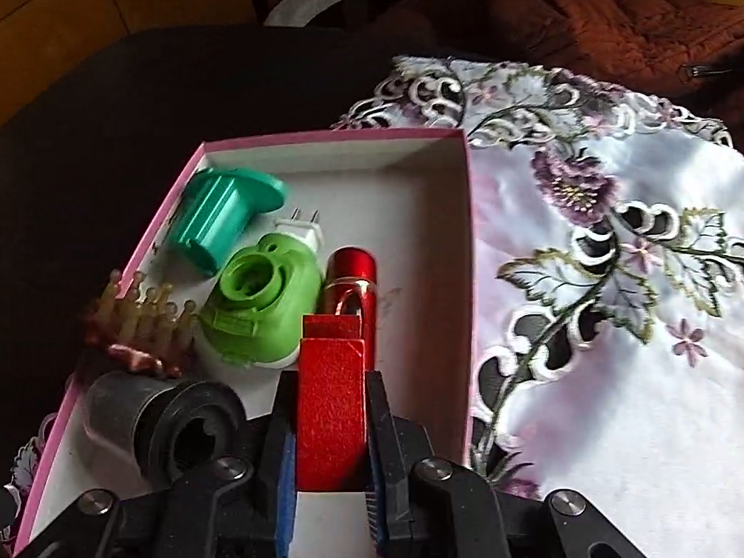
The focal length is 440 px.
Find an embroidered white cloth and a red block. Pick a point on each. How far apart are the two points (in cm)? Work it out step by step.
Embroidered white cloth: at (640, 261), depth ≈ 20.4 cm
Red block: at (332, 402), depth ≈ 9.6 cm
Difference in the image plane ≈ 18.2 cm
Depth difference = 20.4 − 9.6 = 10.8 cm
Distance = √(difference in the image plane² + depth difference²) = √(18.2² + 10.8²) = 21.2 cm
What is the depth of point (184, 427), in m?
0.155
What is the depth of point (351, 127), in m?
0.323
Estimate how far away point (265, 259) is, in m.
0.201
